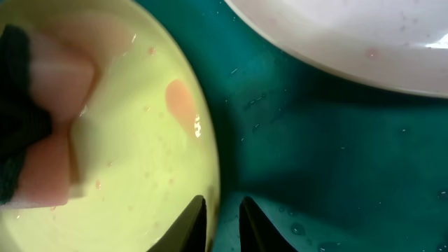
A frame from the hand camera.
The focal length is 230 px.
### Approach-axis distance from fingertips to the plate located at (147, 158), please.
A. 63 mm B. 13 mm C. 29 mm
C

### From the wrist cam's point of view, where is the plate located at (147, 158) relative to the gripper's aim, horizontally and vertically?
A. 39 mm to the right; 6 mm up B. 39 mm to the left; 6 mm up
B

